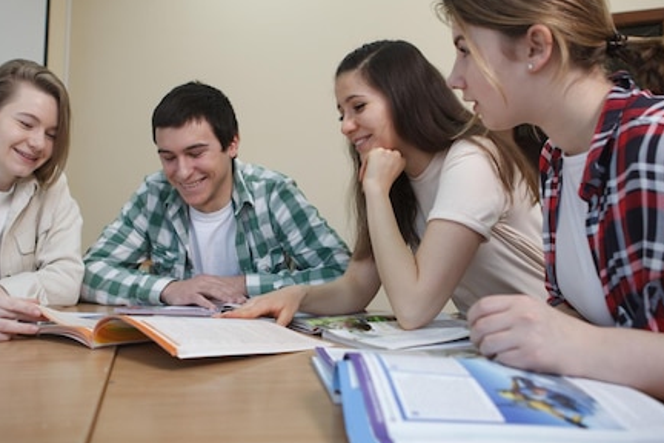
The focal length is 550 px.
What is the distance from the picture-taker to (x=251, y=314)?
107 cm

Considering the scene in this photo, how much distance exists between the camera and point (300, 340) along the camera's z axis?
88cm

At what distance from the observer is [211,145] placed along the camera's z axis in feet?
5.28

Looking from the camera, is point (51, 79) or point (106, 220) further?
point (106, 220)

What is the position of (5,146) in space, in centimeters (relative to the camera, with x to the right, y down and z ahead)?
(-83, -19, 133)

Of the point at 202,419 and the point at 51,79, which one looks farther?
the point at 51,79

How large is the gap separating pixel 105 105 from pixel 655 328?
308 cm

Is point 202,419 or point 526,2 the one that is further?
point 526,2

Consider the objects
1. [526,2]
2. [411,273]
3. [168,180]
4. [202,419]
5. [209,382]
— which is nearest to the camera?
[202,419]

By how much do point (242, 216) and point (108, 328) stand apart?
2.80 feet

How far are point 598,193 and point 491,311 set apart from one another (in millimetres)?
225

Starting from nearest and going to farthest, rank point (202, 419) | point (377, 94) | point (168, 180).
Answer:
point (202, 419) → point (377, 94) → point (168, 180)

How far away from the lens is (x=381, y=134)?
4.19 ft

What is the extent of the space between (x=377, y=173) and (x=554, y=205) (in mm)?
397

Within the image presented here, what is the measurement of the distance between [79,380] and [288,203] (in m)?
1.05

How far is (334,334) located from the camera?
3.08 feet

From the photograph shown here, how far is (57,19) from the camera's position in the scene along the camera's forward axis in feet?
10.2

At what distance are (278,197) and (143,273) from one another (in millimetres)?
466

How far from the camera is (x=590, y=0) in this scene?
82 centimetres

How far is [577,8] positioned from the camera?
0.81m

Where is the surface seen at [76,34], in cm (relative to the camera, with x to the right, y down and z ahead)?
(-155, -113, 316)

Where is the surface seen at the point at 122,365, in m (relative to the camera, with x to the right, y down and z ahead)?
(-0.28, 0.19, 0.73)

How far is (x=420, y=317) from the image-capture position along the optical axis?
100 cm
